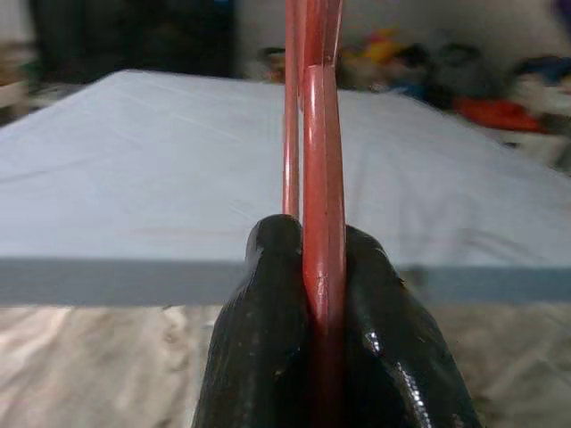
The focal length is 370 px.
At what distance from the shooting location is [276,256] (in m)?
0.07

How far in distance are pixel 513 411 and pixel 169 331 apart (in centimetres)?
99.6

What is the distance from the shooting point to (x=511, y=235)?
35.2 centimetres

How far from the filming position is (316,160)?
0.08 metres

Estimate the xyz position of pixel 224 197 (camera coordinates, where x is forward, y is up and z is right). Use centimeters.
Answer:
(33.3, 1.3, -5.9)

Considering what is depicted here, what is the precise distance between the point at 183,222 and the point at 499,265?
258mm

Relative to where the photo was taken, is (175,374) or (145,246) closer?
(145,246)

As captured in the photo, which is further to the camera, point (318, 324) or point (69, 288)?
point (69, 288)

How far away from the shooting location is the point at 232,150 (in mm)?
452

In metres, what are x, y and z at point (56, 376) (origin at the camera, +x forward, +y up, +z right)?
(0.956, -0.434, -0.612)

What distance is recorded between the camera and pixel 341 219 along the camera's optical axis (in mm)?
72

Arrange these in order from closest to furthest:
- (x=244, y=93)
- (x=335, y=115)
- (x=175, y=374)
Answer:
(x=335, y=115) → (x=244, y=93) → (x=175, y=374)

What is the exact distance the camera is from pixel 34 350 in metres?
1.02

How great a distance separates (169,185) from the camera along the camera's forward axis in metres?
0.34

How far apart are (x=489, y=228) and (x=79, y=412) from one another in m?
0.99

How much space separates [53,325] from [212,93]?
87.3 centimetres

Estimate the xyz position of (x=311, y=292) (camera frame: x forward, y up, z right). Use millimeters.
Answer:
(66, -15, 4)

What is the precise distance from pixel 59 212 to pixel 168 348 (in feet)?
2.98

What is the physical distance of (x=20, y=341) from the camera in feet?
3.41

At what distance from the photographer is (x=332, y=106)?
0.08 meters

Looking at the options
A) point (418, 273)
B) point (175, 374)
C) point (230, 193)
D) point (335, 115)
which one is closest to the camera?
point (335, 115)

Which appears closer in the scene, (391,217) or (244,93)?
(391,217)

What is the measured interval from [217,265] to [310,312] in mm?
186
